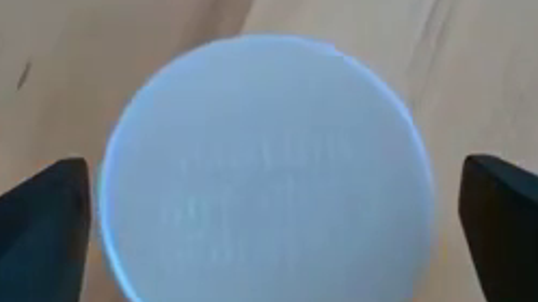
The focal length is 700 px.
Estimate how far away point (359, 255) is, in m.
0.096
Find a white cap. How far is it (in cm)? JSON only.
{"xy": [271, 186], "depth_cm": 9.7}
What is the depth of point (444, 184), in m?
0.156
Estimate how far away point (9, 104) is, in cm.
16.5
